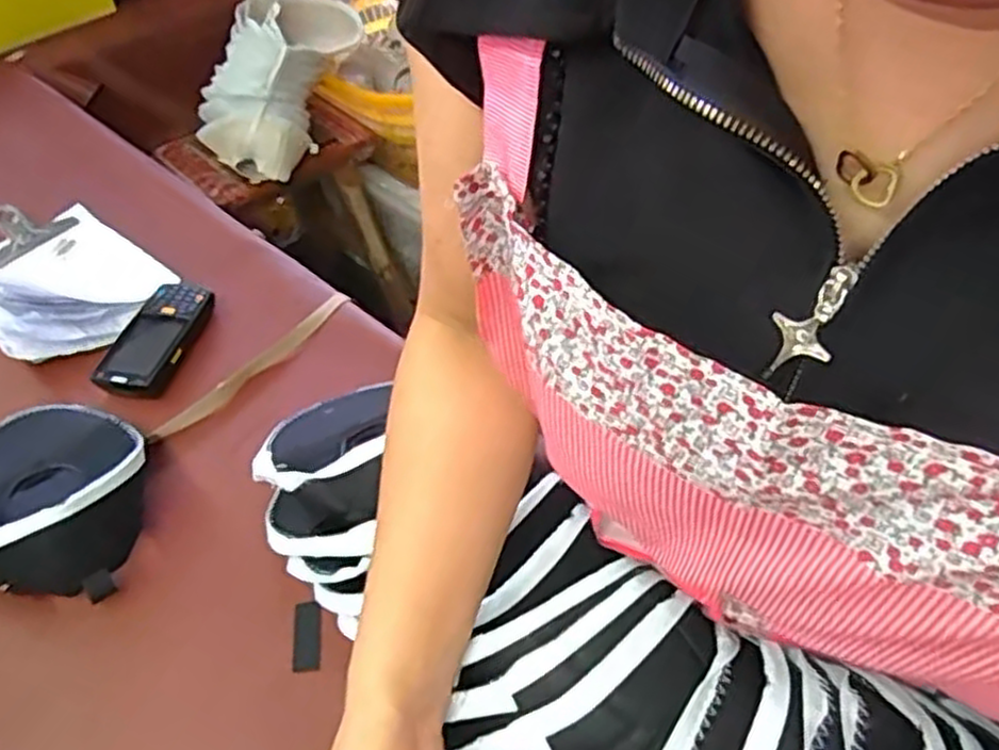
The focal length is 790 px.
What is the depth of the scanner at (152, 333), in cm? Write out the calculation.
Edge pixels: (193, 284), (120, 394)
Physical size ≈ 13.6 cm
Apparent size = √((193 − 120)² + (394 − 284)²) = 132 px
Depth = focal length × physical size ÷ apparent size = 790 × 13.6 ÷ 132 = 81.4 cm
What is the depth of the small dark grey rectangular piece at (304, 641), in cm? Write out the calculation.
Edge pixels: (308, 601), (305, 672)
Physical size ≈ 5.5 cm
Apparent size = √((308 − 305)² + (672 − 601)²) = 71 px
Depth = focal length × physical size ÷ apparent size = 790 × 5.5 ÷ 71 = 61.2 cm
